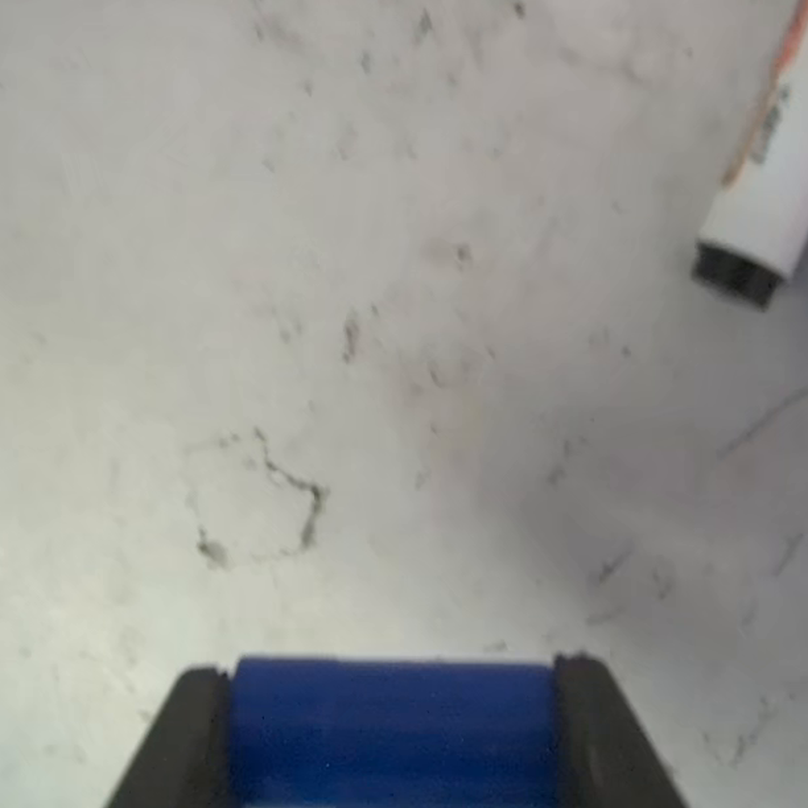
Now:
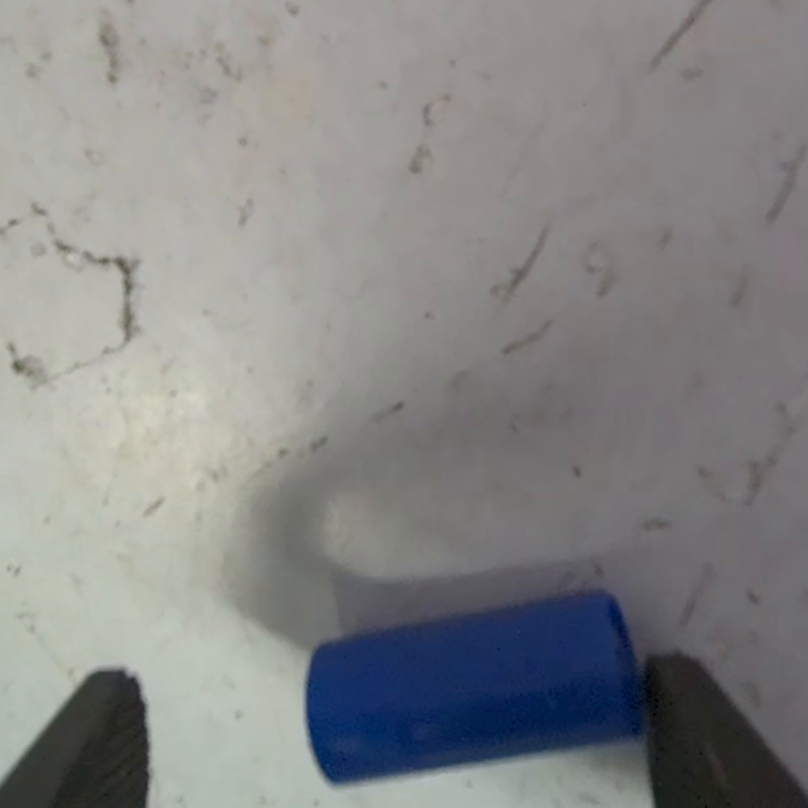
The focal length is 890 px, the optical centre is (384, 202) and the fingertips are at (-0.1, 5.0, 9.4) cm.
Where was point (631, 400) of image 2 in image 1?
[667, 675]
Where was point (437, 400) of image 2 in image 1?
[532, 646]
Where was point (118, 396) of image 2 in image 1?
[281, 589]
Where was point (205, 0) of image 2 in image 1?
[430, 328]
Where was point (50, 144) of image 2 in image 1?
[283, 390]
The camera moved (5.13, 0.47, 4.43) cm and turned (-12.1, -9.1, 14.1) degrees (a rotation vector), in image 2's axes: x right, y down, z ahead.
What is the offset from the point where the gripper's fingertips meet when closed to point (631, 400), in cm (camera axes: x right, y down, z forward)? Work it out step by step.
Match in image 1: (667, 675)
Lens distortion: small
With the camera's turn undone = (667, 675) rotated by (12.1, 9.1, -14.1) degrees = (888, 384)
Parallax in x = 888 - 631 = 257 px
Pixels from centre = 888 - 384 = 504 px
Depth = (focal length * move right - pixels from centre * move ahead) / parallax = (890 * 5.13 - 504 * 4.43) / 257 = (4565.7 - 2232.72) / 257 = 2332.98 / 257 = 9.1 cm
Right of the camera = (x - centre x) * depth / focal length = (631 - 384) * 9.1 / 890 = 2.5 cm
Down from the camera = (y - centre y) * depth / focal length = (400 - 202) * 9.1 / 890 = 2.0 cm
From the fingertips = (right, down, depth) - fingertips = (2.5, 2.0, 9.1) - (-0.1, 5.0, 9.4) = (2.6, -3.0, -0.3) cm
Between the fingers? no
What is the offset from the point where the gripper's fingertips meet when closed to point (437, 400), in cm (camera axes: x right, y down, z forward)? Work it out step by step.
Match in image 1: (532, 646)
Lens distortion: small
With the camera's turn undone = (532, 646) rotated by (12.1, 9.1, -14.1) degrees = (745, 383)
Parallax in x = 745 - 437 = 308 px
Pixels from centre = 745 - 384 = 361 px
Depth = (focal length * move right - pixels from centre * move ahead) / parallax = (890 * 5.13 - 361 * 4.43) / 308 = (4565.7 - 1599.23) / 308 = 2966.47 / 308 = 9.6 cm
Right of the camera = (x - centre x) * depth / focal length = (437 - 384) * 9.6 / 890 = 0.6 cm
Down from the camera = (y - centre y) * depth / focal length = (400 - 202) * 9.6 / 890 = 2.1 cm
From the fingertips = (right, down, depth) - fingertips = (0.6, 2.1, 9.6) - (-0.1, 5.0, 9.4) = (0.7, -2.9, 0.2) cm
Between the fingers? no
